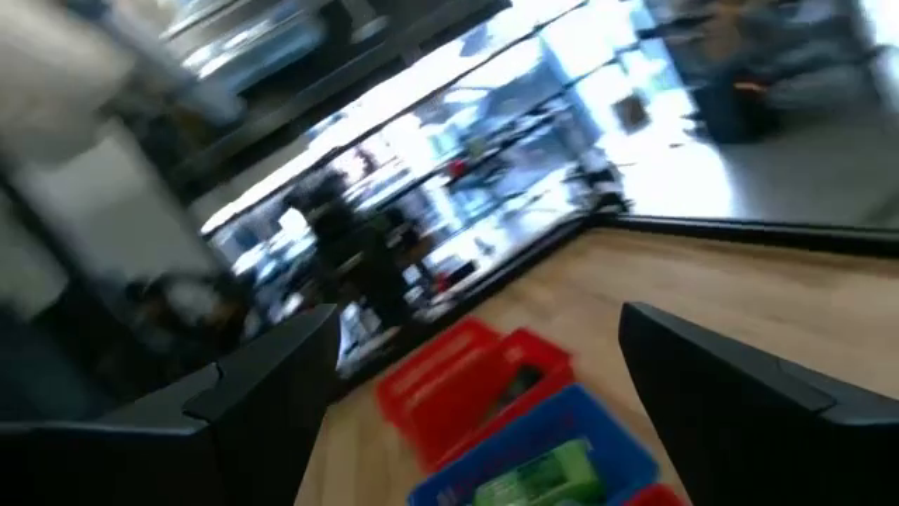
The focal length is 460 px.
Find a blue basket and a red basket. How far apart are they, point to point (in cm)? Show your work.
Blue basket: pixel (569, 416), depth ≈ 34.3 cm
Red basket: pixel (451, 422), depth ≈ 45.6 cm
Difference in the image plane ≈ 9.9 cm
Depth difference = 45.6 - 34.3 = 11.3 cm
Straight-line distance = √(difference in the image plane² + depth difference²) = √(9.9² + 11.3²) = 15.0 cm
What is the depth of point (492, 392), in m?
0.46
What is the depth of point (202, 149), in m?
3.53
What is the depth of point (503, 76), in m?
3.71
